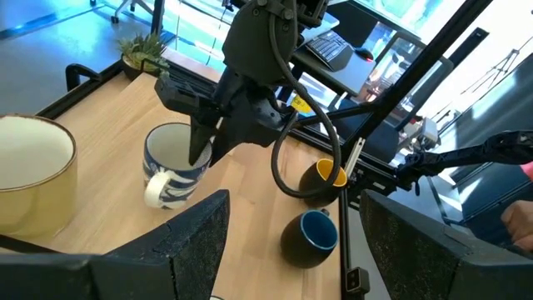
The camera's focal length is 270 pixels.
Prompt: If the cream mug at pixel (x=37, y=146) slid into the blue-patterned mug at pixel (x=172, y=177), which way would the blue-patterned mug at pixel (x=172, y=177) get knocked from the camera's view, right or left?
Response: right

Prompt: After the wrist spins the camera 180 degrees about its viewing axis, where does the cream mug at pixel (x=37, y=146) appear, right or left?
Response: right

